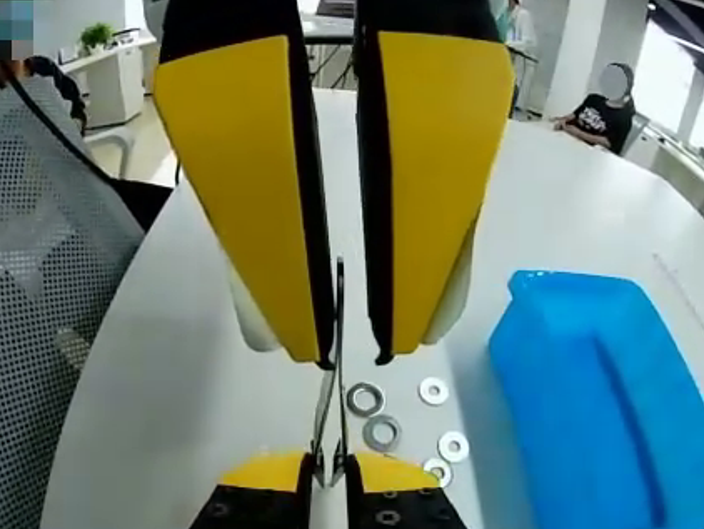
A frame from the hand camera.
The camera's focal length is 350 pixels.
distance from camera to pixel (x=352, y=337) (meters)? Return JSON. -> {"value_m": 0.194}
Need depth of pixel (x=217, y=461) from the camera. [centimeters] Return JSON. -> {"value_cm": 13.0}
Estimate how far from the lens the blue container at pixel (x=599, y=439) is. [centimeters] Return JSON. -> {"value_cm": 15.0}
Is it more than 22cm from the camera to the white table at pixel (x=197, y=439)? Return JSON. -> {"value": false}
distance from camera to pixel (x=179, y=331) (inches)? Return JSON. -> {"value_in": 7.1}
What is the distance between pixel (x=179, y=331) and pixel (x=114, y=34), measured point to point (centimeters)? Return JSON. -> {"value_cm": 431.3}
